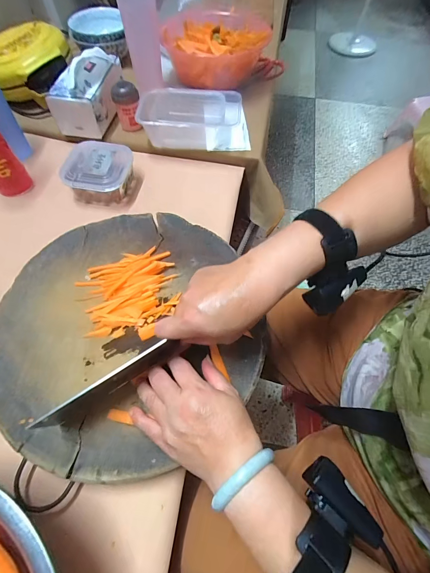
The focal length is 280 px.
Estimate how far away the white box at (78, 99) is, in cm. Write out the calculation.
Edge pixels: (92, 47), (92, 139)
Physical size ≈ 18.4 cm
Apparent size = 139 - 47 = 92 px
Distance from the camera = focal length * physical size / apparent size = 280 * 18.4 / 92 = 56.0 cm
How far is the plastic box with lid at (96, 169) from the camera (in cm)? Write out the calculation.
Edge pixels: (59, 173), (133, 173)
Physical size ≈ 13.6 cm
Apparent size = 133 - 59 = 74 px
Distance from the camera = focal length * physical size / apparent size = 280 * 13.6 / 74 = 51.5 cm
